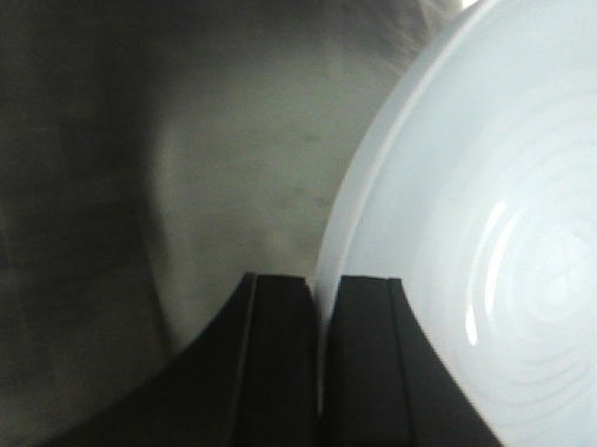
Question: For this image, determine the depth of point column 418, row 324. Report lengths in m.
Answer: About 0.100 metres.

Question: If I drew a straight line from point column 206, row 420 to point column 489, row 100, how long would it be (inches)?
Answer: About 3.9 inches, straight-line.

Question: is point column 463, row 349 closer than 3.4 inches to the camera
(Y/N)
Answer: N

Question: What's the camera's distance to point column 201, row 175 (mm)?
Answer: It's roughly 188 millimetres from the lens.

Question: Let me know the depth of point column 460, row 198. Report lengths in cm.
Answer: Looks like 14.2 centimetres.

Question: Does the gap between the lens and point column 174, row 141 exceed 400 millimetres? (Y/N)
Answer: N

